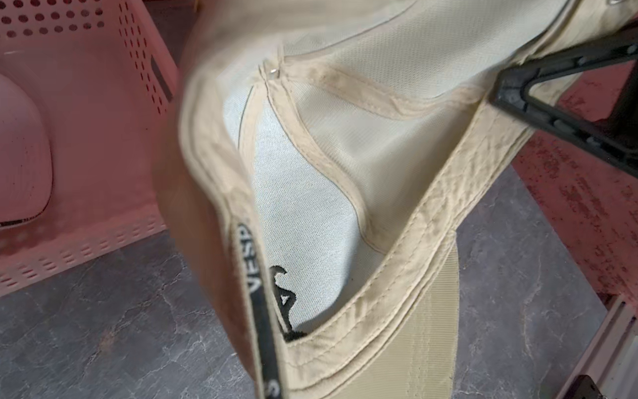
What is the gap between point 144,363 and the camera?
0.280m

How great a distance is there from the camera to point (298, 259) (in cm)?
19.1

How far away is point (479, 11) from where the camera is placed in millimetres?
181

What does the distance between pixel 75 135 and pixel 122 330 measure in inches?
7.84

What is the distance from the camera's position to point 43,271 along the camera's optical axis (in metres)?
0.253

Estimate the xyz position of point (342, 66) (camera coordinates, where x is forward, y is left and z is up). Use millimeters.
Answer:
(185, -10, 64)

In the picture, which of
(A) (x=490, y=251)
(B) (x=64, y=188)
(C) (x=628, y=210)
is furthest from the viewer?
(C) (x=628, y=210)

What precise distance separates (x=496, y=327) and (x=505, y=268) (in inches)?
4.00

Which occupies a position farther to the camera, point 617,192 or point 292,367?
point 617,192

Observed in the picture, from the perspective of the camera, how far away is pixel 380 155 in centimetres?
20.9

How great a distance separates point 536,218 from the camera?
0.665 meters

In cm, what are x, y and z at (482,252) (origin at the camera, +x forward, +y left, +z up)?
(56.0, -25.1, -8.2)

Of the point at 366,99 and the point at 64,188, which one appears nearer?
the point at 366,99

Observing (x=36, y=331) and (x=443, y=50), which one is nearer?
(x=443, y=50)

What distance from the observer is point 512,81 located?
0.194 m

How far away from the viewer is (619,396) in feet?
1.871

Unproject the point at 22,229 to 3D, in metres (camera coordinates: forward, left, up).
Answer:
(0.274, 0.275, -0.026)

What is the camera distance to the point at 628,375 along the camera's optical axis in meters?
0.601

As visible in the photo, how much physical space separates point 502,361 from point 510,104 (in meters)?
0.420

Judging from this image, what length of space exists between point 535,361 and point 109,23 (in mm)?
708

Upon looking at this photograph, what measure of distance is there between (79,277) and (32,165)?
11.1cm

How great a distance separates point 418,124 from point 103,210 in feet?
0.982

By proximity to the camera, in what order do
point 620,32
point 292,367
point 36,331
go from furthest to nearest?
1. point 36,331
2. point 620,32
3. point 292,367
